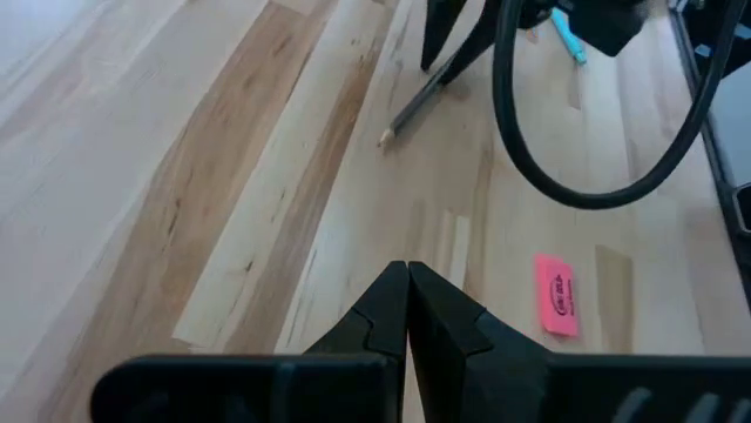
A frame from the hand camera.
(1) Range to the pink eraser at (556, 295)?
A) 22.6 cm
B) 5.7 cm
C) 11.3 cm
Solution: A) 22.6 cm
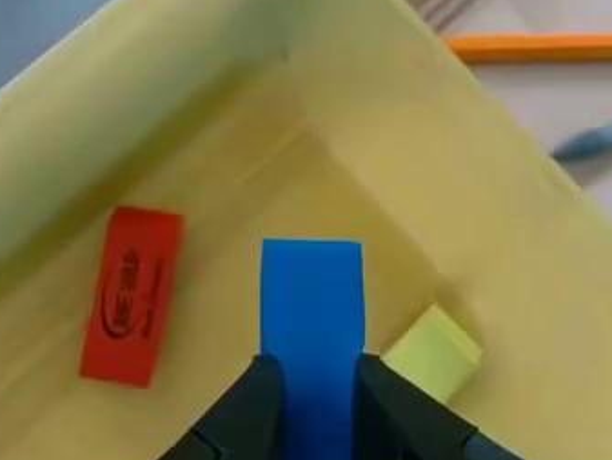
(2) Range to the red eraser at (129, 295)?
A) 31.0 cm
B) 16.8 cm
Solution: B) 16.8 cm
